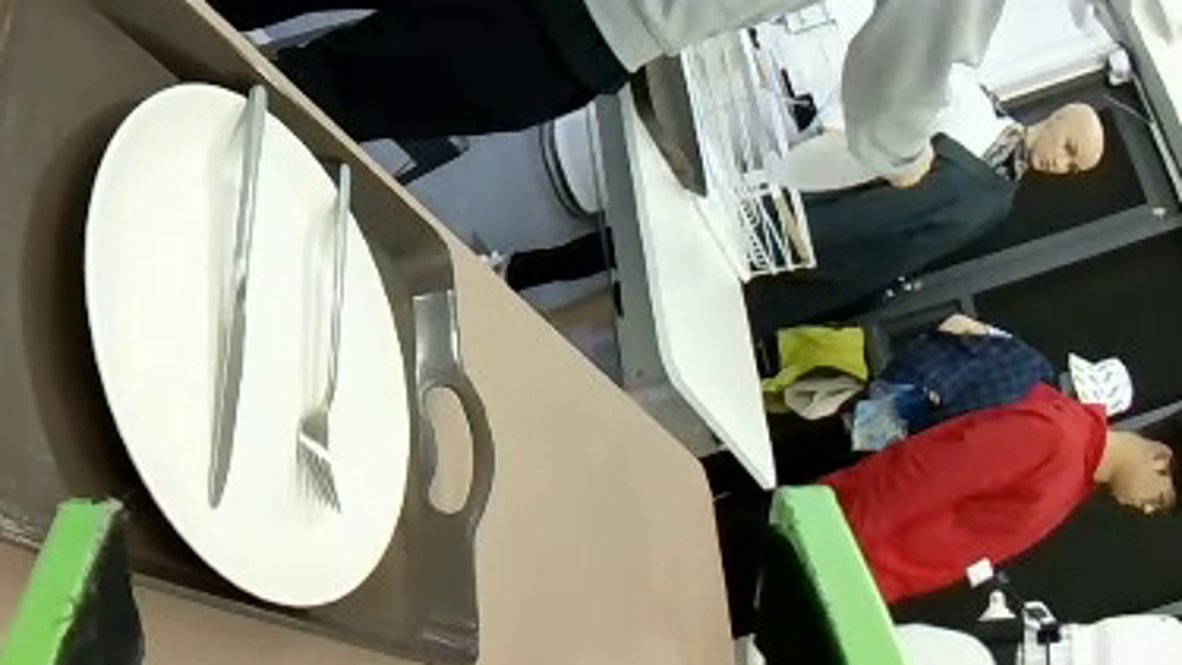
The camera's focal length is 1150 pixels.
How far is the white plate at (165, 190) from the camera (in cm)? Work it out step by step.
Real size ≈ 25.0 cm
Edge pixels: (176, 90), (317, 604)
Size in pixels = √((317 − 176)² + (604 − 90)²) = 533 px
Depth = focal length × real size ÷ size in pixels = 1150 × 25.0 ÷ 533 = 53.9 cm
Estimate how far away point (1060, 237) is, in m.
4.258
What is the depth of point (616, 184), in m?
1.511
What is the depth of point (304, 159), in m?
0.622
